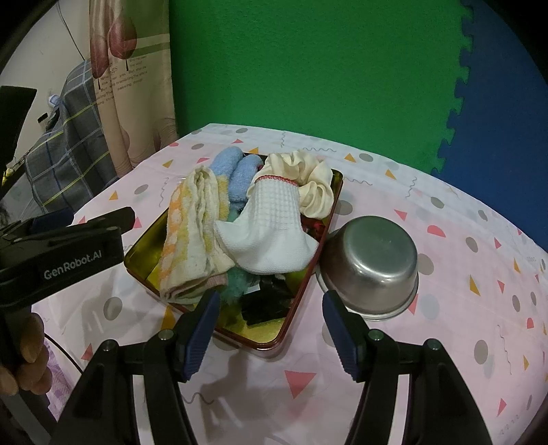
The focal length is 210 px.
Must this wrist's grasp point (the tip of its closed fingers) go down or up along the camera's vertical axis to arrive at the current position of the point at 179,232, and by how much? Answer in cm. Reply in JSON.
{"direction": "up", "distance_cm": 3.9}

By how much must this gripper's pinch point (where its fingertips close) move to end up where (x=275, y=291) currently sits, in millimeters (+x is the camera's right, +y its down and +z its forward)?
(3, 9, 43)

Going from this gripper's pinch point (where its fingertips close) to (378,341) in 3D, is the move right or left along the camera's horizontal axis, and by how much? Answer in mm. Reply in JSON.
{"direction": "right", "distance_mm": 42}

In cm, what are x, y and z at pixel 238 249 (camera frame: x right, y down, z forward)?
(-2.4, 0.9, 15.4)

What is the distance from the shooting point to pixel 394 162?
0.370 m

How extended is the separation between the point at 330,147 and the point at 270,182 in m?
0.301

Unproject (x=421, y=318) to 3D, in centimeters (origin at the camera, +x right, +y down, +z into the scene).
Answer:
(16.1, 8.8, 17.0)

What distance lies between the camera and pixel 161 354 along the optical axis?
2.41 inches

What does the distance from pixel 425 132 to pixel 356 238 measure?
13.23 inches

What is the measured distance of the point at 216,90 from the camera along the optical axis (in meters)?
0.487

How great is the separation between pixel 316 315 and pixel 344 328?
0.372 feet

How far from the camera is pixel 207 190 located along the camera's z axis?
177 millimetres

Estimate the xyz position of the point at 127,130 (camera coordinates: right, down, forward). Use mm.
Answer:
(-368, -272, 396)

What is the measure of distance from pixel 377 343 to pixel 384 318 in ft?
0.446

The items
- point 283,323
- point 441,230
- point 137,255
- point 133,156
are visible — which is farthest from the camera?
point 133,156

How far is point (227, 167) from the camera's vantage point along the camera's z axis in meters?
0.216

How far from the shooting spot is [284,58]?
1.143 ft

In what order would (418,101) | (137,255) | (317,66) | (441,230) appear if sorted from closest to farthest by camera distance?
(137,255) < (441,230) < (418,101) < (317,66)

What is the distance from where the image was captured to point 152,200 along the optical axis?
31.2 cm

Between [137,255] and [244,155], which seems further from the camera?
[244,155]

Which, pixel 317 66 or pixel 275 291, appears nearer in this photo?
pixel 275 291

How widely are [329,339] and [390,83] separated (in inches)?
17.56

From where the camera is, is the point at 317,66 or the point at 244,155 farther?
the point at 317,66

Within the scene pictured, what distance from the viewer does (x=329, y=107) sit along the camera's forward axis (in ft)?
1.261

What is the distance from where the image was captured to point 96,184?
0.560m

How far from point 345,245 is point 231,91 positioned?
523mm

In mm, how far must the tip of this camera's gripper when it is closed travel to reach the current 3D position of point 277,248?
44
